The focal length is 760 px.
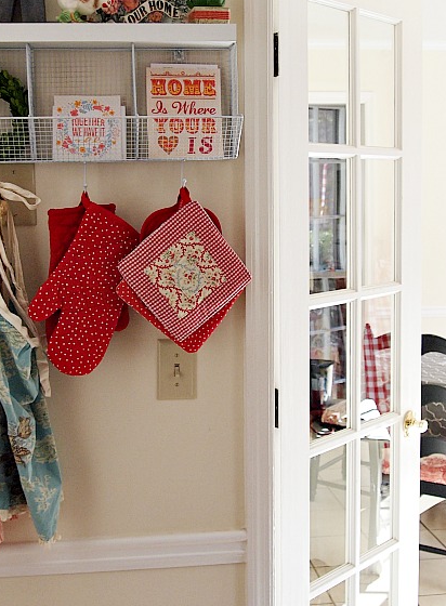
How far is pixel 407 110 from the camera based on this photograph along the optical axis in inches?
82.1

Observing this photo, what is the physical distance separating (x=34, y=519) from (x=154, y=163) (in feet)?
2.51

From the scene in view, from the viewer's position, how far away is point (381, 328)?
6.93 feet

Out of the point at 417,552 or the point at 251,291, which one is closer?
the point at 251,291

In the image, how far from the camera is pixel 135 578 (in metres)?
1.67

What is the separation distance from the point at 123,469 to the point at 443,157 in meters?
3.68

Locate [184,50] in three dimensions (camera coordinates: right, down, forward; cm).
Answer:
(-8, -51, 154)

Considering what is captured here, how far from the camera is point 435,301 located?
15.8 ft

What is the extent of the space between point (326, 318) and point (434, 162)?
10.1ft

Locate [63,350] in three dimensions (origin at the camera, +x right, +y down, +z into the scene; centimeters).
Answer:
(-31, 9, 149)

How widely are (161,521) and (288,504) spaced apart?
1.22ft

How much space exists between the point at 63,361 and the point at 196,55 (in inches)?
26.6

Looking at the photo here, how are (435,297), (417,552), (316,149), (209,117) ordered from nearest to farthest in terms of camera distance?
(209,117) → (316,149) → (417,552) → (435,297)

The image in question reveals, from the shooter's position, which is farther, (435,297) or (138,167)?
(435,297)

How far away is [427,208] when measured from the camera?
472cm

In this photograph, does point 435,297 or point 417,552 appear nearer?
point 417,552

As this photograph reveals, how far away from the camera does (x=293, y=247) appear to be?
1.86m

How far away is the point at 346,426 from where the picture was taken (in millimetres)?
2018

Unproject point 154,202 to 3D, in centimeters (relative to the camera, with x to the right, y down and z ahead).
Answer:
(-14, -21, 160)

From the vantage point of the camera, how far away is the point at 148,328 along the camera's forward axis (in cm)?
163

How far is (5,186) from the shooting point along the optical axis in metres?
1.51

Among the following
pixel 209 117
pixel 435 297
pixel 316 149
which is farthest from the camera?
pixel 435 297

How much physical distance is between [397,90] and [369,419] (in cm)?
90
